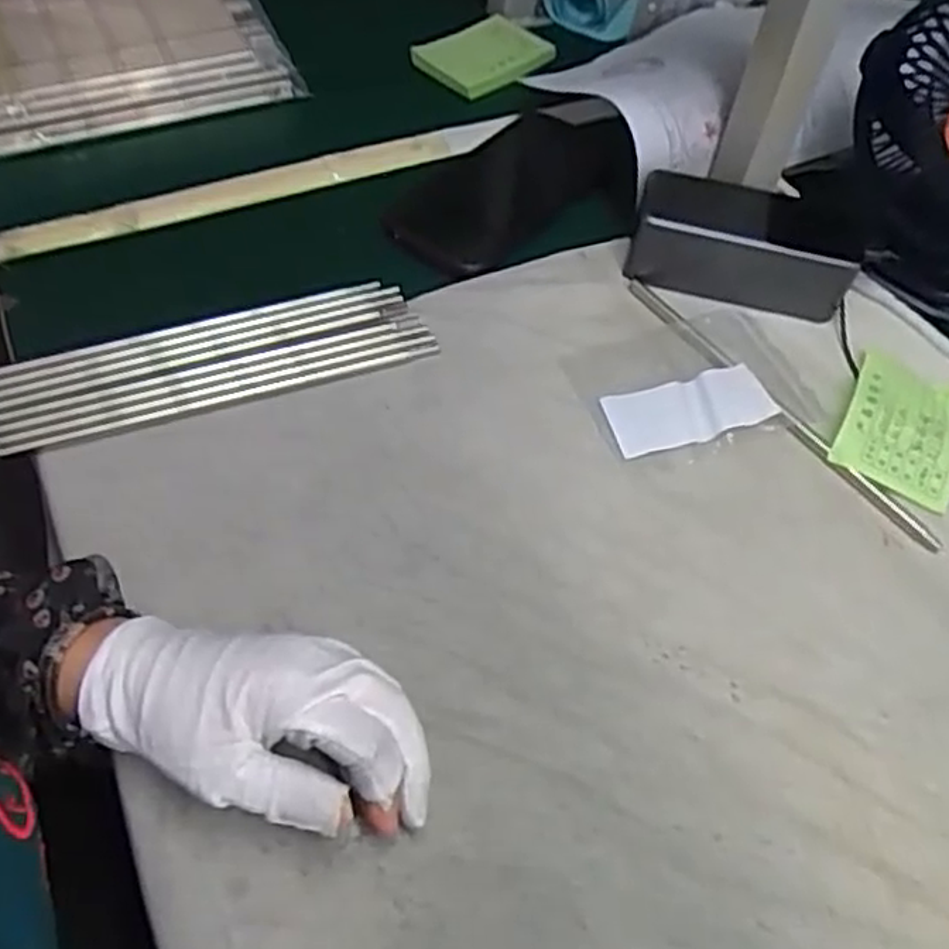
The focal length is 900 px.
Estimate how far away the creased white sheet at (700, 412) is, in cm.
49.7
